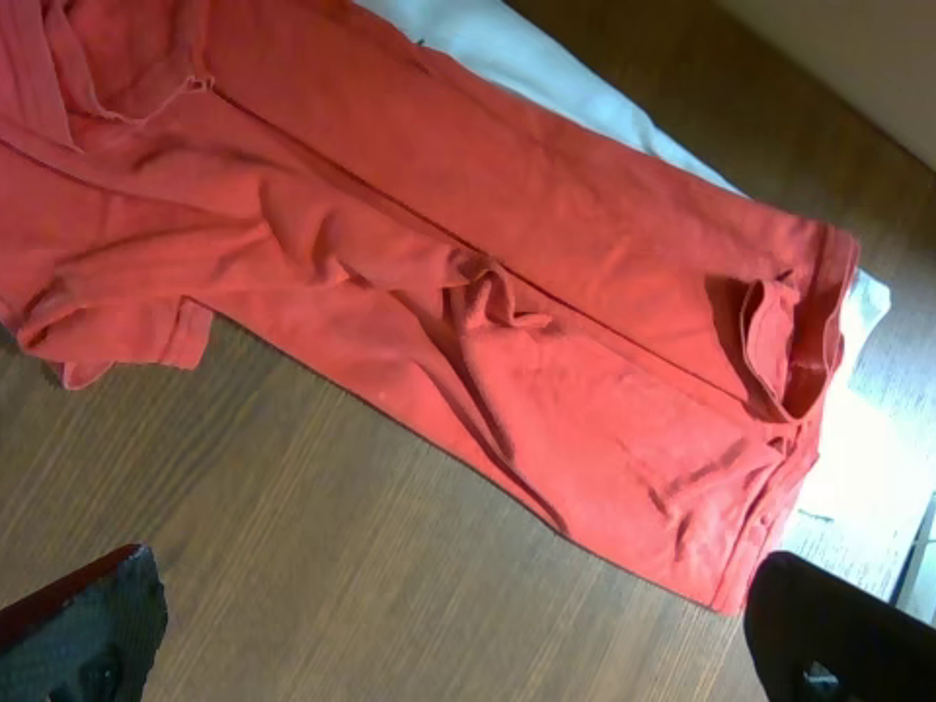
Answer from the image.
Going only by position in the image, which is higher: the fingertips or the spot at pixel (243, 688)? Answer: The fingertips.
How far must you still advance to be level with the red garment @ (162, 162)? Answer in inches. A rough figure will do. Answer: Approximately 8 in.
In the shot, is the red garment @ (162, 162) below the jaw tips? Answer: No.
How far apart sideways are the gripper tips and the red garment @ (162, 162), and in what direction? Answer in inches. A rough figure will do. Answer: Left 5 in.
